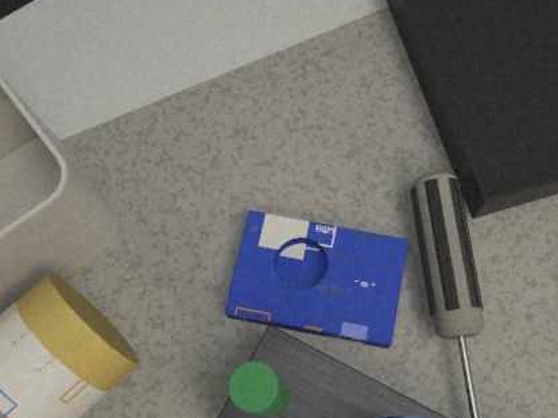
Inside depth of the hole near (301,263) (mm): 9 millimeters
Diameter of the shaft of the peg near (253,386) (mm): 13 millimeters
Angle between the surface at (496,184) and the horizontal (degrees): 0°
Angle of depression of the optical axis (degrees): 69°
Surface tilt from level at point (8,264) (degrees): 90°
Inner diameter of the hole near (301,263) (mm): 23 millimeters
